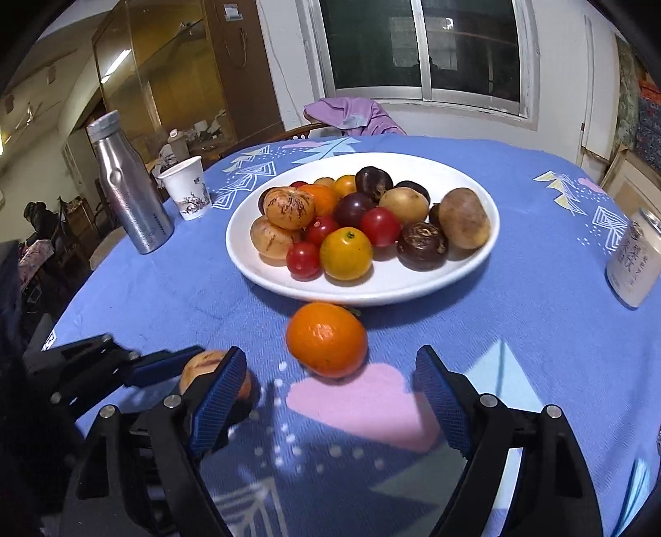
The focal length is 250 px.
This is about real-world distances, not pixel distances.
(1) Checking: how far is the spot at pixel <185, 276> from the spot at pixel <501, 298>? A rough figure will do.
Solution: 30 cm
(2) Checking: how far is the spot at pixel <393, 270> from the spot at pixel <482, 303>? A rough figure will do.
Solution: 7 cm
(3) Checking: how far is the spot at pixel <331, 379> from the spot at pixel <286, 205>? A rough figure will do.
Solution: 12 cm
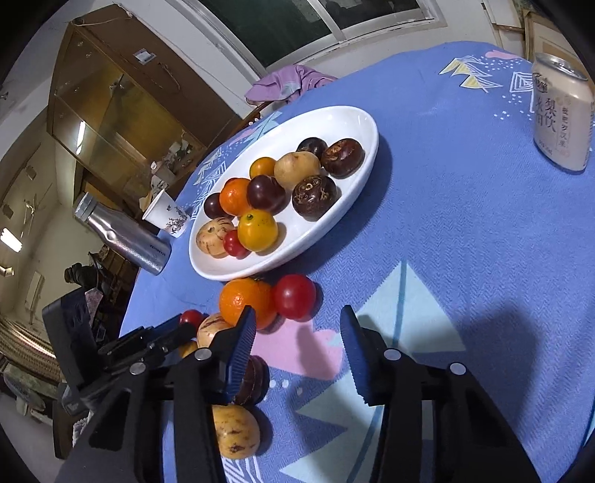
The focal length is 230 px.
(4) Checking: how far is the spot at pixel <380, 248> from the spot at pixel <215, 368>? A rough figure will do.
Solution: 13 cm
(5) Checking: how far is the spot at pixel <169, 160> from the spot at pixel <276, 407>? A rough figure will do.
Solution: 183 cm
(6) Checking: how far is the spot at pixel <449, 112> from the spot at pixel <366, 136>? A rough figure will do.
Solution: 12 cm
